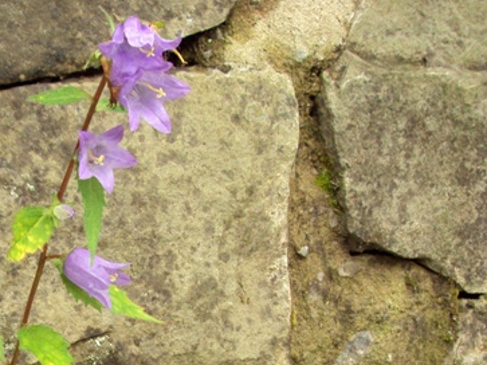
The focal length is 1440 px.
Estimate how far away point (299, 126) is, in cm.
127.6
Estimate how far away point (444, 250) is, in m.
1.352
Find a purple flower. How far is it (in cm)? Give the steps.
Location: (150, 99)
Edge pixels: (129, 114), (183, 81)
Apparent size = √((183 − 129)² + (114 − 81)²) = 63 px
Real size ≈ 4.3 cm
Depth = focal length × real size ÷ apparent size = 1440 × 4.3 ÷ 63 = 98.3 cm
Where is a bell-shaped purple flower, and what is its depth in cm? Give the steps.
Location: (103, 156)
Edge pixels: (102, 133), (107, 192)
Apparent size = √((107 − 102)² + (192 − 133)²) = 59 px
Real size ≈ 4.0 cm
Depth = focal length × real size ÷ apparent size = 1440 × 4.0 ÷ 59 = 97.6 cm
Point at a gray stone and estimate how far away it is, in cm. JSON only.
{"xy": [148, 224], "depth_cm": 120.5}
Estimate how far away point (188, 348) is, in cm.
125.5
